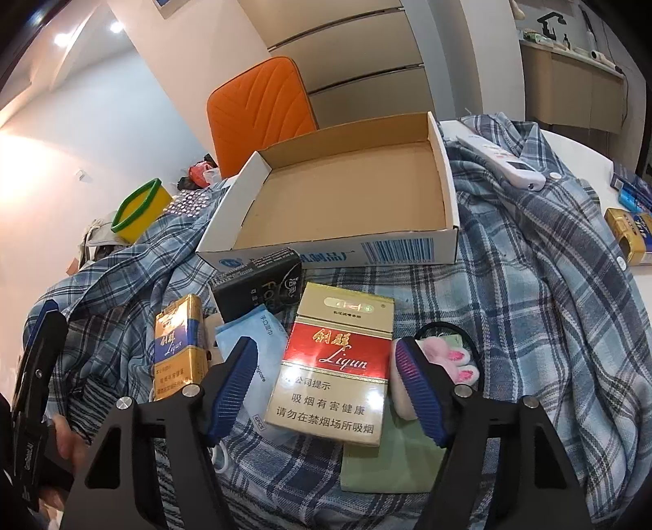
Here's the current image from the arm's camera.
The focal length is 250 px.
> Compare the depth of the spot at (121, 376) and the spot at (267, 261). Which is farther?
the spot at (121, 376)
> How big is the depth gap between the spot at (120, 261) and the spot at (346, 378)?
176 millimeters
> From the camera, how far is the spot at (216, 105)?
523 millimeters
> Which is the closer of the two, the spot at (465, 337) or the spot at (372, 401)?
the spot at (372, 401)
